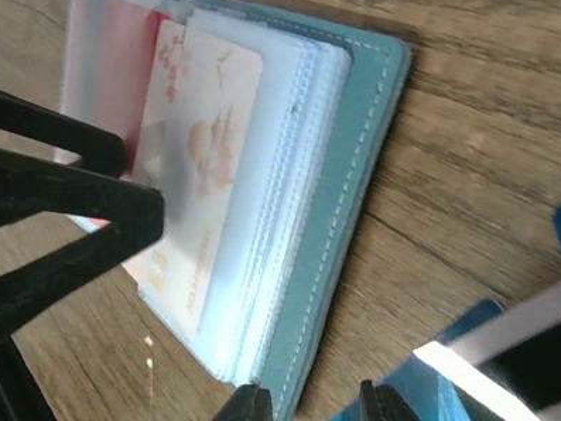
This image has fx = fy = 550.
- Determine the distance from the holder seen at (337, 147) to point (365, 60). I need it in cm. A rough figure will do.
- Close to 2 cm.
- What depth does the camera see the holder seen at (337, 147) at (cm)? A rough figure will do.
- It's roughly 13 cm from the lens.
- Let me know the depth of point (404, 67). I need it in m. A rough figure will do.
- It's roughly 0.12 m from the lens.
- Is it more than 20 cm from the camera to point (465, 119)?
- no
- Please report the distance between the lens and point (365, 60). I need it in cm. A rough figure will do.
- It's about 12 cm away.
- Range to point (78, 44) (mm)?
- I'd estimate 210 mm.
